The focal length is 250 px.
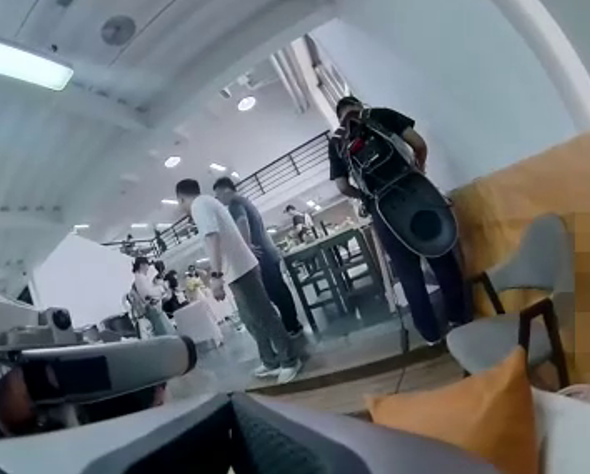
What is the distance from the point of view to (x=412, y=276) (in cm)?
149.3

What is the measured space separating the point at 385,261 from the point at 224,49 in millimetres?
2156

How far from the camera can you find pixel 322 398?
1.473 metres

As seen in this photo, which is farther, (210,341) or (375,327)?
(210,341)

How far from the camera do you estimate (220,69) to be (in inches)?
73.47

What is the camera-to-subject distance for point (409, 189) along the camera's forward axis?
1.411 m

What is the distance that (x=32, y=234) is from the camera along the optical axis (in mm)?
2362

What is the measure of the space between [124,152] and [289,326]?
244.7cm

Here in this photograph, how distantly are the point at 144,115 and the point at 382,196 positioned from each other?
2.168m

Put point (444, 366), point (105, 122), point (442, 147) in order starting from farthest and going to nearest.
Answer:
point (105, 122) > point (442, 147) > point (444, 366)

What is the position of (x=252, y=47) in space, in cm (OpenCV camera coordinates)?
(-26.2, -154.8, 181.1)

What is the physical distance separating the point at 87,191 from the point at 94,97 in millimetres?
1279

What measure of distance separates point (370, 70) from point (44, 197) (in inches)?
144.34

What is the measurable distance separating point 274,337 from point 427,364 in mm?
1099

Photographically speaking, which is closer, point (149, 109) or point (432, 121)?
point (432, 121)

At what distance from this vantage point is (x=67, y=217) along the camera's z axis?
7.770 ft

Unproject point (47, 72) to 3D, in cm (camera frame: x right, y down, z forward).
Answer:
(-128.6, -100.4, 85.0)

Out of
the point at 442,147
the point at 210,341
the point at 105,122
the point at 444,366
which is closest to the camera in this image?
the point at 444,366

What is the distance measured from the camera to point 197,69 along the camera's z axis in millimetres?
1882

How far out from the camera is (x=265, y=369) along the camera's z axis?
192.3 centimetres

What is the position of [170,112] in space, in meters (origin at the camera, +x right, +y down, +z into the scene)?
(-1.054, -1.160, 1.980)

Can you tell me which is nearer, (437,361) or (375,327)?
(437,361)

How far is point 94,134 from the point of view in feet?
6.044
